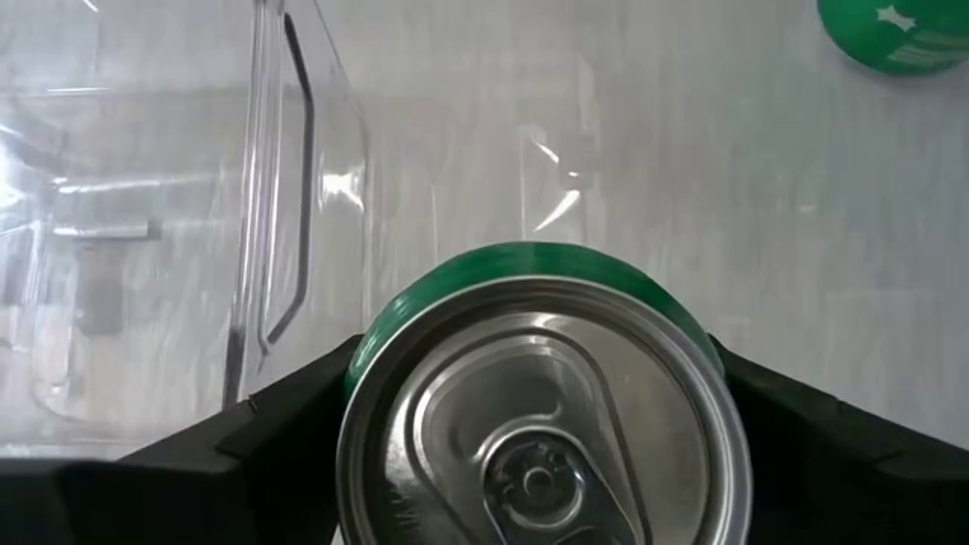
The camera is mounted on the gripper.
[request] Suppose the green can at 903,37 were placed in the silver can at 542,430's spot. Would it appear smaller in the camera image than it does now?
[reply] no
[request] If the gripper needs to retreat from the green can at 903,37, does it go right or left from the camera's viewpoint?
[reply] left
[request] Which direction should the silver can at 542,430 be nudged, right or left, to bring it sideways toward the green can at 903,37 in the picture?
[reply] right
